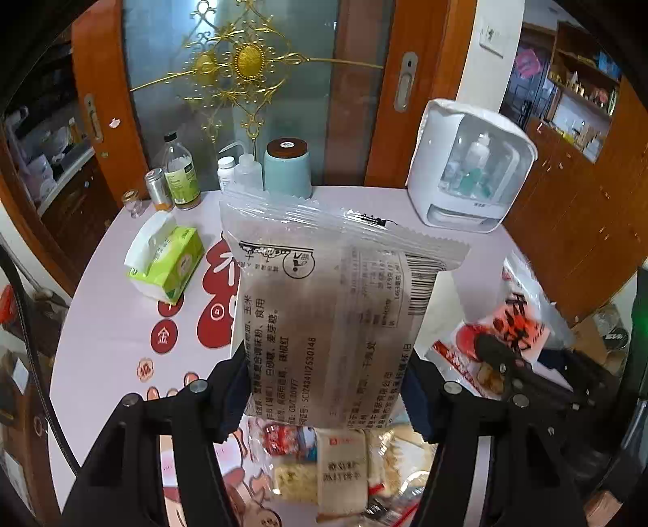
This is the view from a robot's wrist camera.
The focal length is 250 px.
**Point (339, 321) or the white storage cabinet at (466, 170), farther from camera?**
white storage cabinet at (466, 170)

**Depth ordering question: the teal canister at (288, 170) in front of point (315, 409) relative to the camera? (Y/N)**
N

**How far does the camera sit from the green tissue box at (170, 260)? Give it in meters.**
0.359

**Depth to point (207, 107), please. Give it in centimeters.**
44.4

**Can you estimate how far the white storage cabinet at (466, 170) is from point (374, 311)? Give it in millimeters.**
526

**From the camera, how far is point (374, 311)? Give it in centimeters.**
8.5

